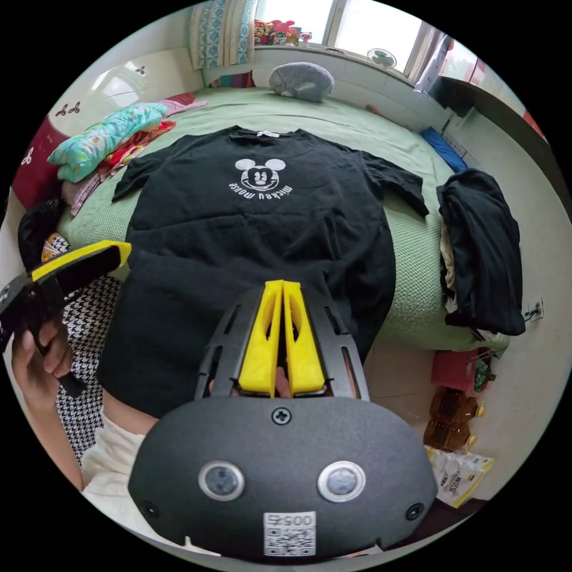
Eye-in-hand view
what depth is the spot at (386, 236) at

29.1 cm

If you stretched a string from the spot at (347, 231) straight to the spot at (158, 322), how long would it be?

37.0 cm

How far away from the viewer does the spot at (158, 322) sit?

22.0 cm

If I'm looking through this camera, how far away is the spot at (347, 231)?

29.4 cm

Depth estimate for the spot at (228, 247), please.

27.3 cm

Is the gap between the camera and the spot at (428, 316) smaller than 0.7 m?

Yes

